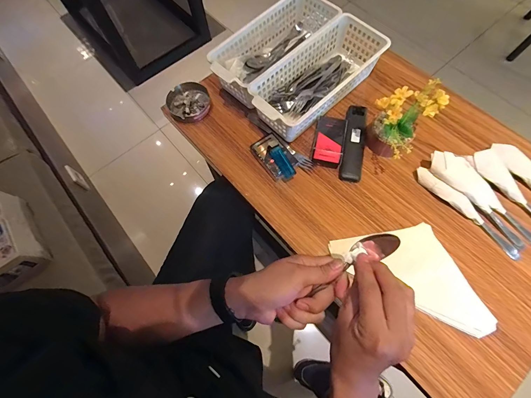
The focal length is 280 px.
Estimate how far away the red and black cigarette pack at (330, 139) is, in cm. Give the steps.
Endpoints: (332, 117), (325, 166)
Physical span: about 9.9 cm
Span in the image = sqrt((332 - 325)^2 + (166 - 117)^2) = 49 px
Distance = focal length * physical span / span in the image = 280 * 9.9 / 49 = 56.6 cm
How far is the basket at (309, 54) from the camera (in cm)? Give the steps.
Endpoints: (263, 121), (372, 27)
Physical span: about 29.3 cm
Span in the image = sqrt((372 - 263)^2 + (121 - 27)^2) = 144 px
Distance = focal length * physical span / span in the image = 280 * 29.3 / 144 = 57.0 cm
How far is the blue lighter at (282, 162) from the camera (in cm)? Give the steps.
Endpoints: (272, 146), (291, 178)
Physical span: about 7.2 cm
Span in the image = sqrt((291 - 272)^2 + (178 - 146)^2) = 37 px
Distance = focal length * physical span / span in the image = 280 * 7.2 / 37 = 54.5 cm
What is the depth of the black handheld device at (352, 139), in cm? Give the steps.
Endpoints: (358, 105), (348, 182)
Physical span: about 15.5 cm
Span in the image = sqrt((358 - 348)^2 + (182 - 105)^2) = 78 px
Distance = focal length * physical span / span in the image = 280 * 15.5 / 78 = 55.6 cm
